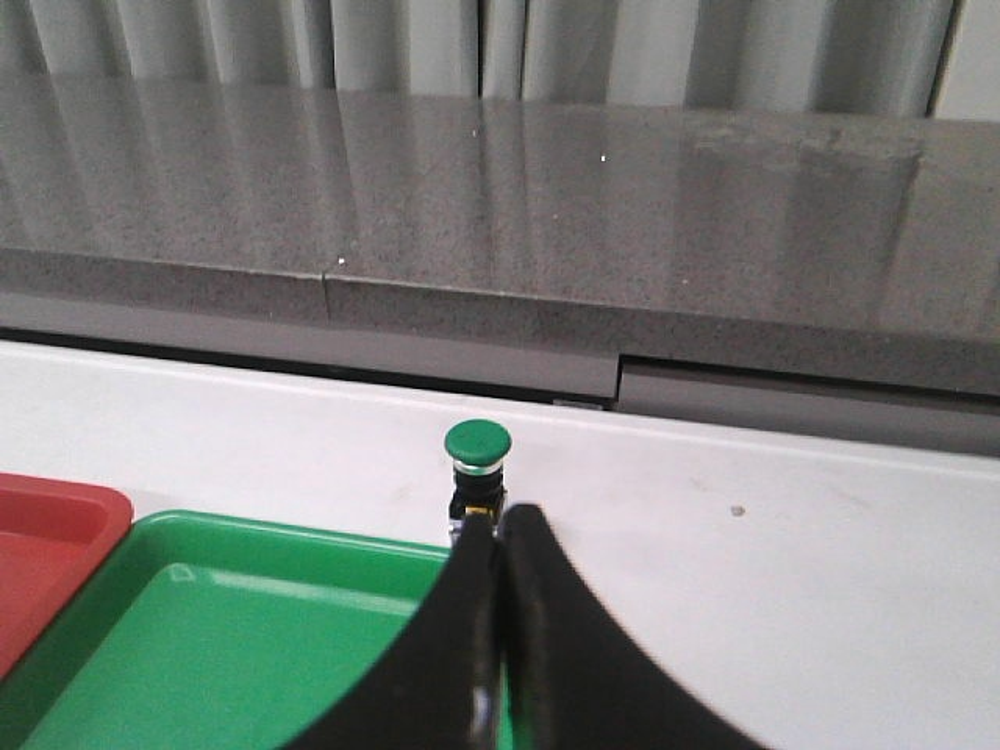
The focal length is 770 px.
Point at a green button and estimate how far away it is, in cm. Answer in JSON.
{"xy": [477, 441], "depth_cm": 43.6}
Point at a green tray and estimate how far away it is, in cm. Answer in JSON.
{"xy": [216, 633], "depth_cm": 41.7}
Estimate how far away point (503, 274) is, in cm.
58.1
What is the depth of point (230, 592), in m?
0.440
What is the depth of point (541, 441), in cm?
56.2
